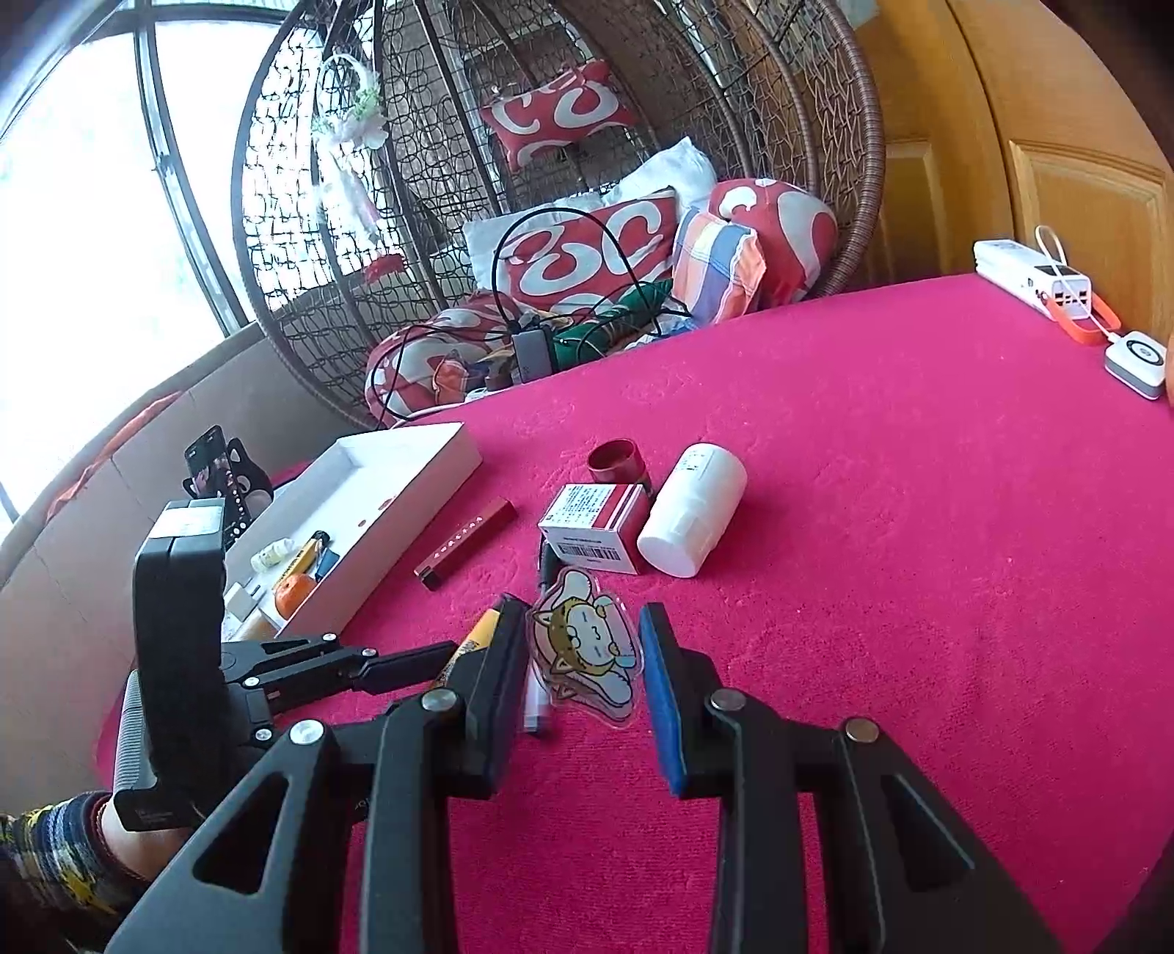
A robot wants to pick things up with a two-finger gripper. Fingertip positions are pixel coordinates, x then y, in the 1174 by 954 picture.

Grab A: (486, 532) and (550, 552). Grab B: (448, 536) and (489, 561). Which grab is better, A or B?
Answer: B

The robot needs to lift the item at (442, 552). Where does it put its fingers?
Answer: [[421, 594], [516, 502]]

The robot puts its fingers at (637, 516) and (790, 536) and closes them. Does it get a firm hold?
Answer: No

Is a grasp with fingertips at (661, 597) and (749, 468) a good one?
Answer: Yes

